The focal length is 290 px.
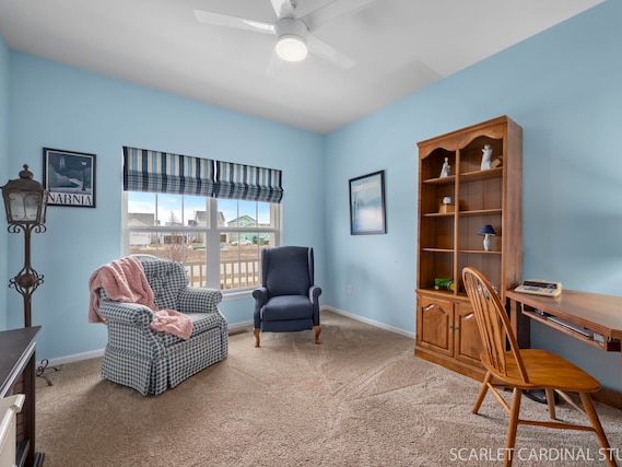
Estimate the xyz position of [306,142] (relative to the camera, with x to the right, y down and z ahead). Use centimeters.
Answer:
(-5, -134, 427)

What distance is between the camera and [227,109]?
3.57m

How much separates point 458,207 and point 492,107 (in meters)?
0.94

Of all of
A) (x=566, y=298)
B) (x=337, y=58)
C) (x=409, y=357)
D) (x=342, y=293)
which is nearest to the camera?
(x=566, y=298)

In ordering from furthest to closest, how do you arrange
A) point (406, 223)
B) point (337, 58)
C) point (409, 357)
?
point (406, 223) > point (409, 357) > point (337, 58)

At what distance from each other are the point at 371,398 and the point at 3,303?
2952 millimetres

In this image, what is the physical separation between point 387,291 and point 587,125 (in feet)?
7.64

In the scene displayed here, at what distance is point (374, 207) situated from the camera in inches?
141

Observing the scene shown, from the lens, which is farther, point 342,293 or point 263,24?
point 342,293

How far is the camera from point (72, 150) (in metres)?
2.73

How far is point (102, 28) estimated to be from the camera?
87.7 inches

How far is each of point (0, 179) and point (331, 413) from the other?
10.0ft

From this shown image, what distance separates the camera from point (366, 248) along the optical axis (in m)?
3.73

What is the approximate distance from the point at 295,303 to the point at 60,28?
291 cm

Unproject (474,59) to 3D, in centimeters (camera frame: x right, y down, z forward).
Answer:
(146, -155, 249)

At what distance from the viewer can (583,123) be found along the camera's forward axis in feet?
6.35

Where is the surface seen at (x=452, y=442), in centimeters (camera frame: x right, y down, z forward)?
(78, 115, 154)

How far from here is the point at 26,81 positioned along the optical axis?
257 centimetres

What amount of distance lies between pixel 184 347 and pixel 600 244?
308 cm

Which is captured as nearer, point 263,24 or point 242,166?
point 263,24

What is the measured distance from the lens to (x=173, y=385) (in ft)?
7.12

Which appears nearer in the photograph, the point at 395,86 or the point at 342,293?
the point at 395,86

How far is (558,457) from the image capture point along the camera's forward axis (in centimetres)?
141
